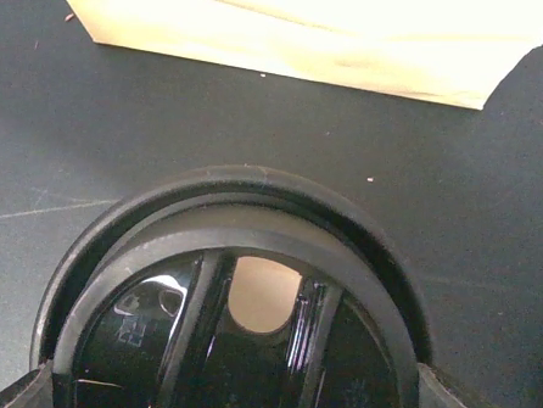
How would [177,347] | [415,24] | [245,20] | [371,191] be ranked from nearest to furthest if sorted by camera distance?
[177,347] → [415,24] → [245,20] → [371,191]

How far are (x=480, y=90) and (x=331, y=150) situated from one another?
7.0cm

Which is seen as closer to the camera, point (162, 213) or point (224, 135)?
point (162, 213)

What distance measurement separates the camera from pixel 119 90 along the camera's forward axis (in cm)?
26.0

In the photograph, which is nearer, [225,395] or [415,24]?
[225,395]

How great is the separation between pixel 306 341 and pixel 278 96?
0.183 meters

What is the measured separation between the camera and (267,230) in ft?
0.278

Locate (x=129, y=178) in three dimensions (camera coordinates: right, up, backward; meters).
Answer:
(-0.075, 0.013, -0.246)

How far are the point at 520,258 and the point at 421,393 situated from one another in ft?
0.543

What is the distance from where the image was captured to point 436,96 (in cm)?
24.0

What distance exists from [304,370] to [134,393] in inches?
1.27

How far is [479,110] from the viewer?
0.804 ft

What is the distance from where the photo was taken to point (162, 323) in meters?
0.087

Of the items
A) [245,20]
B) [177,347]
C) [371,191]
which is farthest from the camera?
[371,191]

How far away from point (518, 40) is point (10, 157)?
24.7cm

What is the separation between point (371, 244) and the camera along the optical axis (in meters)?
0.100

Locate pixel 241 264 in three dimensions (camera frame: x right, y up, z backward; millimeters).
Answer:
(-6, -12, -90)

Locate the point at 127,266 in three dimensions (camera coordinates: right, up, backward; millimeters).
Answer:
(-26, -11, -84)

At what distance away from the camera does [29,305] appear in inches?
9.11

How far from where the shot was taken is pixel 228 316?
92 mm

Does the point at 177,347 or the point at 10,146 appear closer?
the point at 177,347

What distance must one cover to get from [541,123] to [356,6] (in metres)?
0.120

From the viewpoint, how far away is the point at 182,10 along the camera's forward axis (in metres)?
0.219
